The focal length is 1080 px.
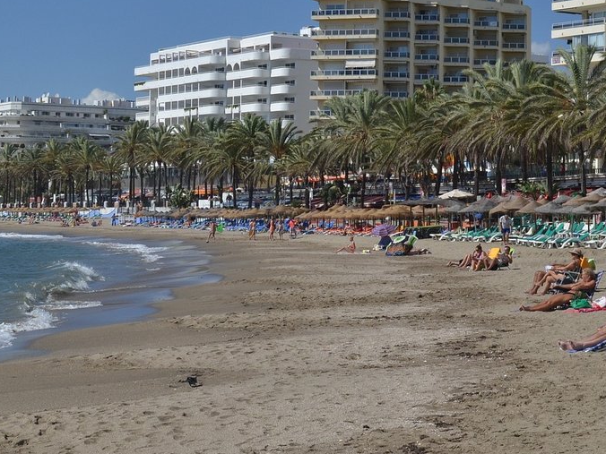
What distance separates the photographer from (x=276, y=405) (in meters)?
11.1

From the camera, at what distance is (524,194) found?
5051cm

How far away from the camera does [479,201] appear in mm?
48925

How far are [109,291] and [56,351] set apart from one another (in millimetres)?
13542

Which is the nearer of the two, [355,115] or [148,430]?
[148,430]

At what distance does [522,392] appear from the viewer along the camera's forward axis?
10910mm

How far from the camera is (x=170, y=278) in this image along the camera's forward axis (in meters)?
35.7

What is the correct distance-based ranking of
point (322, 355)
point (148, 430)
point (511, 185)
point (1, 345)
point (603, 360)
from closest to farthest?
point (148, 430) < point (603, 360) < point (322, 355) < point (1, 345) < point (511, 185)

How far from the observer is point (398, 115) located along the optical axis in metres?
66.0

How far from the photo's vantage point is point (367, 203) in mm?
75233

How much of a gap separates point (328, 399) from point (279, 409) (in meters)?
0.65

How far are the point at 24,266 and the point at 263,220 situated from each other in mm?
33990

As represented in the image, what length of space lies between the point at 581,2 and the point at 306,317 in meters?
52.5

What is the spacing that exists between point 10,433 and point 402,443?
3974 mm

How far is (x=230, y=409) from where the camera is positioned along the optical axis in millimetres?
10999

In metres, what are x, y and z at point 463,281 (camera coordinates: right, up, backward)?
(4.02, -1.36, -27.02)

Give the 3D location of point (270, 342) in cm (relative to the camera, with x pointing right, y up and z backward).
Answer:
(-51, -178, -1673)

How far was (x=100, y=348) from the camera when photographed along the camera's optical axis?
683 inches

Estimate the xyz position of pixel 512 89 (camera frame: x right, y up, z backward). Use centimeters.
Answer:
(1019, 668, -5250)

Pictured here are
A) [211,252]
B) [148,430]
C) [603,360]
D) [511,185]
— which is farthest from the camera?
[511,185]

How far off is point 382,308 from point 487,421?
11.9 m

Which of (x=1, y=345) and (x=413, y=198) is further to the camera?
(x=413, y=198)

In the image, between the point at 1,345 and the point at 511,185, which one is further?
the point at 511,185
